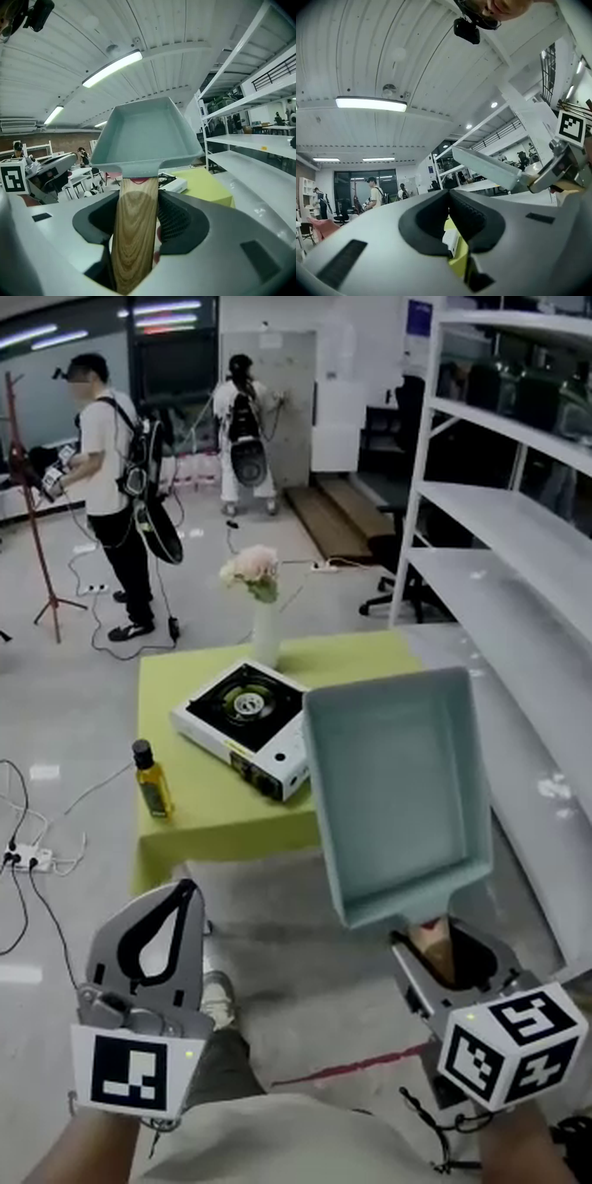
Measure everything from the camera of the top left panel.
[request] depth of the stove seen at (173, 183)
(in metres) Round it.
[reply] 0.67 metres.
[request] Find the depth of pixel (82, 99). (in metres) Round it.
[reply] 2.10 metres.
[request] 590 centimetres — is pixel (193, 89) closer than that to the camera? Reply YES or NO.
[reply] YES.
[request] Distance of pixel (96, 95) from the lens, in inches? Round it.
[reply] 86 inches.
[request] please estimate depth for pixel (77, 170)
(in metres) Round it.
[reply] 2.06 metres.
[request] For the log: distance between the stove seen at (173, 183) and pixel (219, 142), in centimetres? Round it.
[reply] 110 centimetres.
